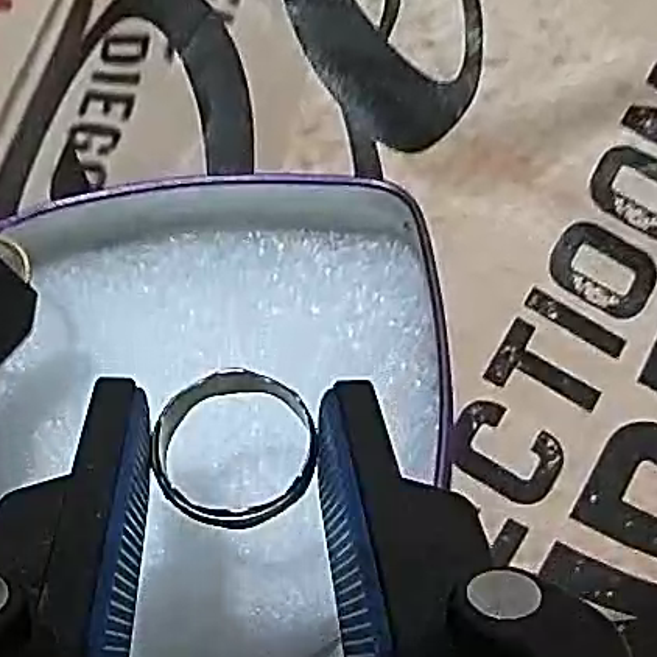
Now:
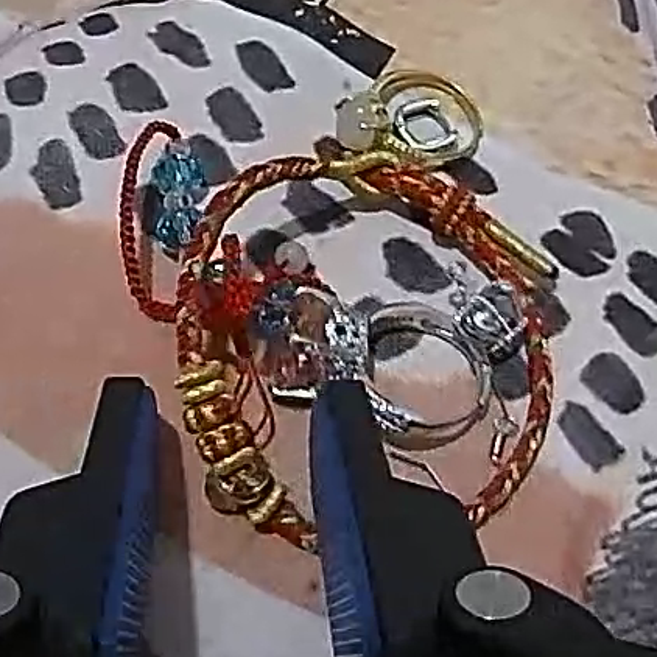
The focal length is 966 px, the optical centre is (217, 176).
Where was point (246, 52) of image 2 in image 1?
out of view
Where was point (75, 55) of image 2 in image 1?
out of view
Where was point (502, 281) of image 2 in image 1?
out of view
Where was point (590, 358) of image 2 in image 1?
out of view
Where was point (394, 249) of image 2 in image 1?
out of view
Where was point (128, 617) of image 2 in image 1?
on the gripper
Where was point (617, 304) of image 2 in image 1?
out of view
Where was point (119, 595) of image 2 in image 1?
on the gripper
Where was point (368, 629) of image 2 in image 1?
on the gripper
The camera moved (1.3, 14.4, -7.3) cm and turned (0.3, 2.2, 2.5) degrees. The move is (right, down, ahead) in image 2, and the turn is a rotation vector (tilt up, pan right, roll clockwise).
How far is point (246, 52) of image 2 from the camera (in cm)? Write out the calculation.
Match in image 1: out of view, so can't triangulate
Depth ~ 16.6 cm
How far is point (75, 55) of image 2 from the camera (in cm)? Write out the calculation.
Match in image 1: out of view, so can't triangulate
Depth ~ 16.8 cm
